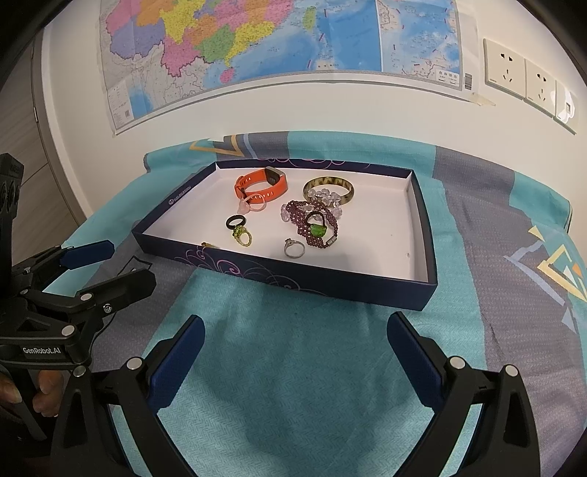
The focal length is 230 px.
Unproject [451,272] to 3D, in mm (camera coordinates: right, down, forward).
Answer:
(138, 16, 162)

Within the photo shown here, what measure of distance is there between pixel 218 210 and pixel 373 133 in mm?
274

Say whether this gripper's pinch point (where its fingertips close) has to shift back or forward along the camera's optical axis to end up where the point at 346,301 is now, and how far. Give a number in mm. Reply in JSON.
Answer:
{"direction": "forward", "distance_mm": 29}

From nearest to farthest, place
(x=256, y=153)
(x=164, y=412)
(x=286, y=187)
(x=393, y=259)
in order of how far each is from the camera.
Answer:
(x=164, y=412), (x=393, y=259), (x=286, y=187), (x=256, y=153)

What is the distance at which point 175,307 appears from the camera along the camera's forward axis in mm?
169

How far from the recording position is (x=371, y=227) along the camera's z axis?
0.705 ft

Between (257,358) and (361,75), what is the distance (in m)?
0.39

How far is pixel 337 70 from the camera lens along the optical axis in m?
0.26

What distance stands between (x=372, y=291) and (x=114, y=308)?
15.7 centimetres

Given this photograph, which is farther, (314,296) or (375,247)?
(375,247)

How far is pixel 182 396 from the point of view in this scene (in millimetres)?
114

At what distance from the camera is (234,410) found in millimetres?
108

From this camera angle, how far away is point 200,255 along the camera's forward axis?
181 mm

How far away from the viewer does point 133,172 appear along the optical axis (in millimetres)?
581

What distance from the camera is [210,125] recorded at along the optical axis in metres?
0.40

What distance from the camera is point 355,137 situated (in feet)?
1.06

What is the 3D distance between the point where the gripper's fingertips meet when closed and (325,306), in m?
0.04

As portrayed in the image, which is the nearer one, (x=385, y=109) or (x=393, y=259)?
(x=393, y=259)

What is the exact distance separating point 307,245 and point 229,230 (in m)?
0.09

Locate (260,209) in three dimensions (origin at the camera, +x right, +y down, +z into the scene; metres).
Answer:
(-0.040, -0.051, 0.252)

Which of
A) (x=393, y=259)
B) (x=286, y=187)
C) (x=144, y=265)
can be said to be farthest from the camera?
(x=286, y=187)

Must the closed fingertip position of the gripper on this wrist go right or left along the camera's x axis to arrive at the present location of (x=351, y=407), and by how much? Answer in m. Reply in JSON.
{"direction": "right", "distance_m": 0.031}

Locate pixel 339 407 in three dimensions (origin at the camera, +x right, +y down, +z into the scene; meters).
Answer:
(0.026, 0.088, 0.106)

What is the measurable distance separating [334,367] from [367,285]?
0.06m

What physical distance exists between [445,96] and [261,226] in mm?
347

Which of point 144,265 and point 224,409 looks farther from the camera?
point 144,265

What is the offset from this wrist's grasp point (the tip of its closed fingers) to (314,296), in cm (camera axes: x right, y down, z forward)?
(1.4, -0.5, 3.6)
